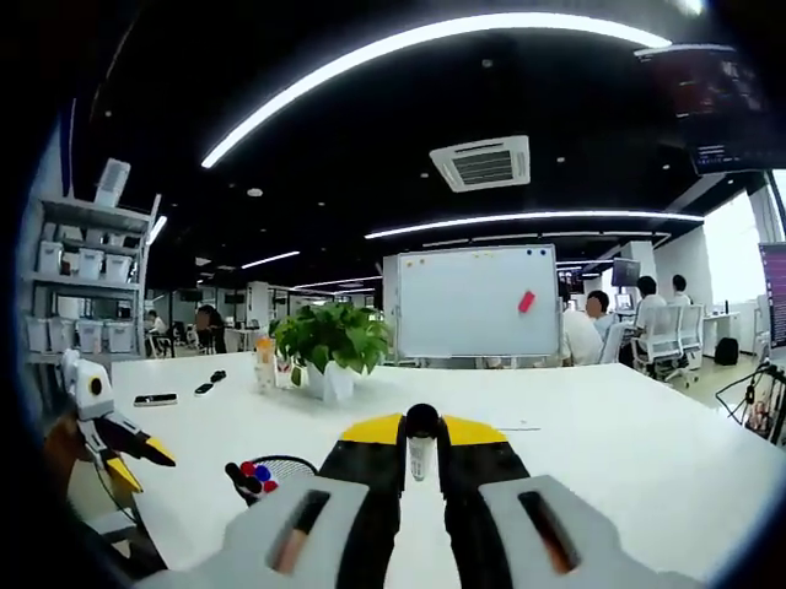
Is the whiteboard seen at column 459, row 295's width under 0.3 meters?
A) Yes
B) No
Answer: B
